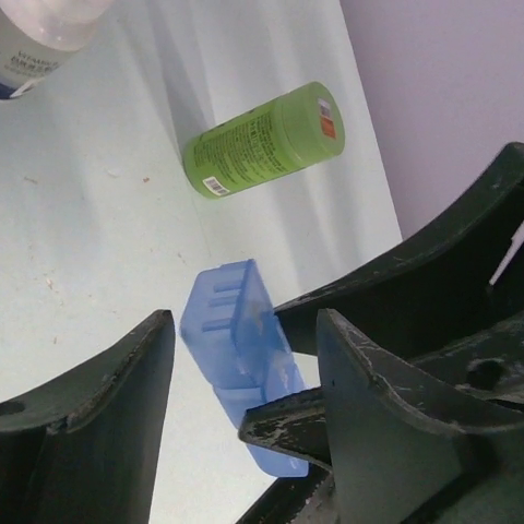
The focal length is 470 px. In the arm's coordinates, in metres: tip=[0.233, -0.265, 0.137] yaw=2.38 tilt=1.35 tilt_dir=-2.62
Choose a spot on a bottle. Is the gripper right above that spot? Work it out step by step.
Bottle: at (0, 40)
Where the gripper would land: (242, 323)
Gap right in the picture ≈ -0.059 m
Gap up in the picture ≈ 0.121 m
Picture right, in the arm's axes = (cos(yaw), sin(yaw)) = (cos(2.38), sin(2.38)) = (-0.724, 0.690)
Picture up, in the arm's axes = (-sin(yaw), cos(yaw)) = (-0.690, -0.724)
Move = gap right × picture right + gap up × picture up = -0.059 × (-0.724, 0.690) + 0.121 × (-0.690, -0.724) = (-0.041, -0.128) m
Goal = tip + move = (0.233, -0.265) + (-0.041, -0.128) = (0.192, -0.393) m
Length of the move = √((-0.041)² + (-0.128)²) = 0.134 m
Lined up (within 0.02 m)? 0.134 ≥ 0.02, so no
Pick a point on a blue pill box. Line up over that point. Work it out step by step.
Blue pill box: at (231, 333)
Where the gripper would land: (242, 323)
Gap right in the picture ≈ -0.006 m
Gap up in the picture ≈ -0.005 m
Picture right, in the arm's axes = (cos(yaw), sin(yaw)) = (cos(2.38), sin(2.38)) = (-0.724, 0.690)
Picture up, in the arm's axes = (-sin(yaw), cos(yaw)) = (-0.690, -0.724)
Move = gap right × picture right + gap up × picture up = -0.006 × (-0.724, 0.690) + (-0.005) × (-0.690, -0.724) = (0.008, -0.001) m
Goal = tip + move = (0.233, -0.265) + (0.008, -0.001) = (0.241, -0.266) m
Length of the move = √(0.008² + (-0.001)²) = 0.008 m
Lined up before the move (within 0.02 m)? 0.008 < 0.02, so yes
